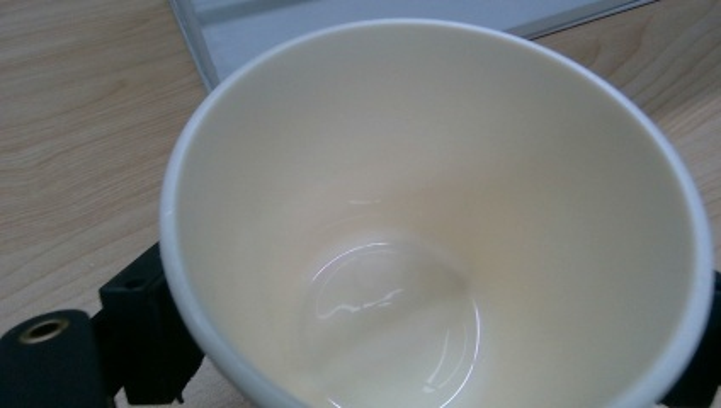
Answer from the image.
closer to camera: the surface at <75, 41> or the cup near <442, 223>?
cup near <442, 223>
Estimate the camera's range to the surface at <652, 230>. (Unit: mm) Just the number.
70
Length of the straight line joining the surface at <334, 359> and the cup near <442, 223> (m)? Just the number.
0.055
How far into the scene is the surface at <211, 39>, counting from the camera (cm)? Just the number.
20.7
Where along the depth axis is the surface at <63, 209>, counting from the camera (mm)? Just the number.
159
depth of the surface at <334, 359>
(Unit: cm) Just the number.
10.7
